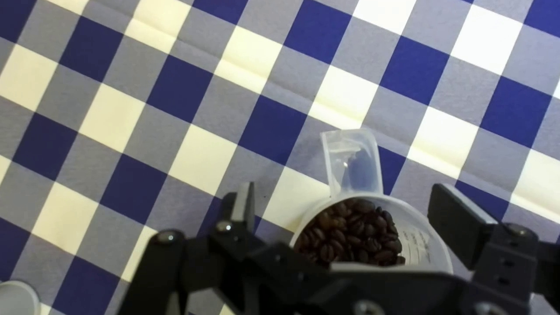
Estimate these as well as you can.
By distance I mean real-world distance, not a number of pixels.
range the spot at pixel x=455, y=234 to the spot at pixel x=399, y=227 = 63 mm
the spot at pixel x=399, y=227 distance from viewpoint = 200 mm
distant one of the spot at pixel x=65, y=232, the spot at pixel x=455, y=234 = The spot at pixel x=65, y=232
